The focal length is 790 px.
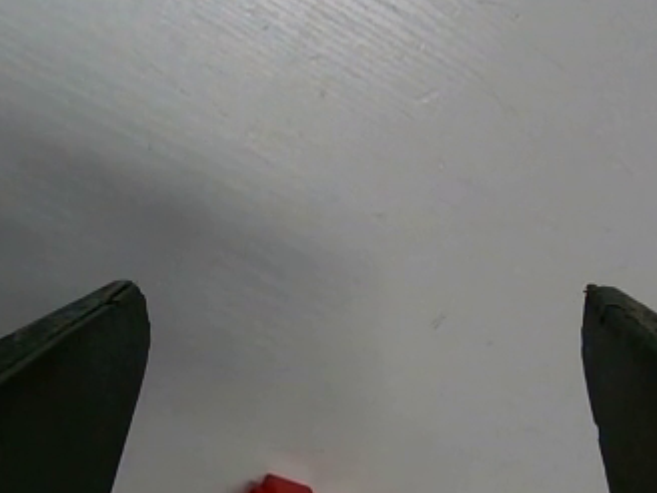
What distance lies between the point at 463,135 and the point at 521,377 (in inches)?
4.14

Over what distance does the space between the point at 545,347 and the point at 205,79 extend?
0.17 meters

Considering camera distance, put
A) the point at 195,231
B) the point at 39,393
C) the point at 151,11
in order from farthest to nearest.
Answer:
the point at 195,231 → the point at 151,11 → the point at 39,393

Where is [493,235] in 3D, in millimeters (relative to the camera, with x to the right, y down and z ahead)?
(62, -4, 292)

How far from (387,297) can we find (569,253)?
0.252ft

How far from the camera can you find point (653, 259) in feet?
1.04

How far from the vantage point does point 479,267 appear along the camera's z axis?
11.57 inches

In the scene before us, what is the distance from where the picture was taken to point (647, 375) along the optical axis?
107 millimetres

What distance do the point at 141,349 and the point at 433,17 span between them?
0.530 ft

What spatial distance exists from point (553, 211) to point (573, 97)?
0.04 m

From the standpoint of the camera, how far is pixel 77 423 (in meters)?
0.12

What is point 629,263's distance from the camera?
12.34 inches

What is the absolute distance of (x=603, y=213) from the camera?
30.3 cm

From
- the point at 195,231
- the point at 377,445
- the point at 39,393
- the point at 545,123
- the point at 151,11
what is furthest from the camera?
the point at 377,445

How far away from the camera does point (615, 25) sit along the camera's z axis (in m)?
0.28

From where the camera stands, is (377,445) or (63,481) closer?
(63,481)

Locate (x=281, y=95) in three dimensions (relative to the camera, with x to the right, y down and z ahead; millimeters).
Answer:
(-15, -49, 254)

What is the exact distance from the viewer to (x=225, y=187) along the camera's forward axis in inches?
10.15

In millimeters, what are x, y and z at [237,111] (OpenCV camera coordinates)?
(-28, -43, 251)

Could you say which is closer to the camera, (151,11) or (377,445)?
(151,11)

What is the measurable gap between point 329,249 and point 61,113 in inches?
3.81

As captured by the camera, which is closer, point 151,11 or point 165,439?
point 151,11

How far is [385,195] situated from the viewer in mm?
275
